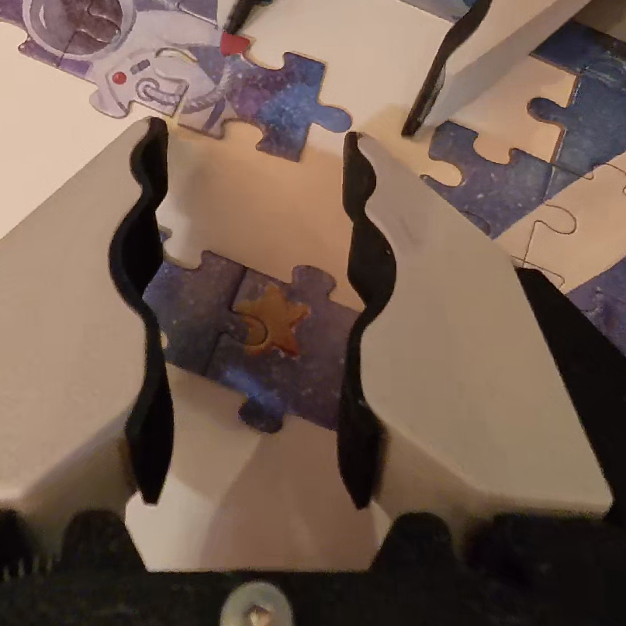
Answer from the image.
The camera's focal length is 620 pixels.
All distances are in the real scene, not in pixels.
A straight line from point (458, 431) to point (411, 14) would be 13cm long.
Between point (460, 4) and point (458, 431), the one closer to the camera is point (458, 431).
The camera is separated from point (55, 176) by 14cm.
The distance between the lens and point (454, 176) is 16cm.
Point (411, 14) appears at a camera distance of 16cm.
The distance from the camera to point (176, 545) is 15cm.
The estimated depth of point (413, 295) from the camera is 9cm.
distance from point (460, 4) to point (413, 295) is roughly 11cm
